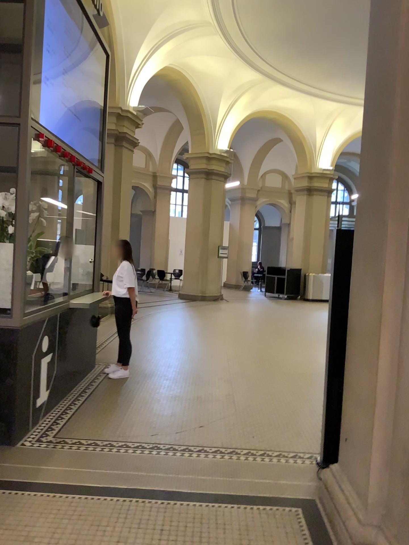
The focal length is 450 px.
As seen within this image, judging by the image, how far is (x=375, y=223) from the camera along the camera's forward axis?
2.37 metres

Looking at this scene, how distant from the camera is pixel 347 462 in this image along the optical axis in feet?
8.77

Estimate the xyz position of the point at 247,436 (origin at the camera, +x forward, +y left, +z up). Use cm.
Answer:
(390, -36, -143)

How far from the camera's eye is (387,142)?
2.32 m

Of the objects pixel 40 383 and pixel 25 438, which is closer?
pixel 25 438

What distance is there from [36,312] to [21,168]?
1186 mm

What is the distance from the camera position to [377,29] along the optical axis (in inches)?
103

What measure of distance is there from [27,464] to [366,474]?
2263 mm

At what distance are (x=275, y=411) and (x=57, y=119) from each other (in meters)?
3.45

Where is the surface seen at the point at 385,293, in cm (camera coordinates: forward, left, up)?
(231, -92, -12)

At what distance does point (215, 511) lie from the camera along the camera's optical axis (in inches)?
108

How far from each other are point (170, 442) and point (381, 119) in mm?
2824

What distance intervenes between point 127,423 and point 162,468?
87cm

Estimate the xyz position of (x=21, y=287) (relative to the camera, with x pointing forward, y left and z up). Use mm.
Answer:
(3494, 1419, -127)

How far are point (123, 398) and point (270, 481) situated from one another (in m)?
1.97

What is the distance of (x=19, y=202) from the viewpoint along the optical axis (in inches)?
137

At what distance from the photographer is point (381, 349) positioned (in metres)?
2.31

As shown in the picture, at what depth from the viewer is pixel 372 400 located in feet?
7.77

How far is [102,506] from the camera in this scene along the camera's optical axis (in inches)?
108
